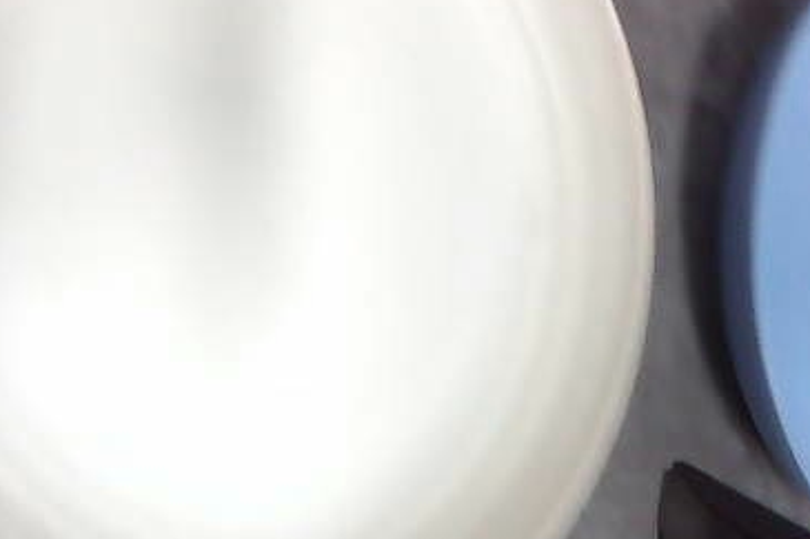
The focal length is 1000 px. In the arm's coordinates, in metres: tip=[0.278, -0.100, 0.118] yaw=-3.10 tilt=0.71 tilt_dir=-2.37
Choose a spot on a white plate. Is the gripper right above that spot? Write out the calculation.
White plate: at (231, 209)
Going straight down, the gripper lands at: (41, 442)
Offset right in the image ≈ 0.043 m
Offset up in the image ≈ 0.050 m
Image right, in the arm's axes = (cos(yaw), sin(yaw)) = (cos(-3.10), sin(-3.10)) = (-0.999, -0.042)
Image up, in the arm's axes = (-sin(yaw), cos(yaw)) = (0.042, -0.999)
Move = offset right × image right + offset up × image up = 0.043 × (-0.999, -0.042) + 0.050 × (0.042, -0.999) = (-0.041, -0.052) m
Goal = tip + move = (0.278, -0.100) + (-0.041, -0.052) = (0.237, -0.152) m
Length of the move = √((-0.041)² + (-0.052)²) = 0.066 m
Lined up (within 0.02 m)? 0.066 ≥ 0.02, so no
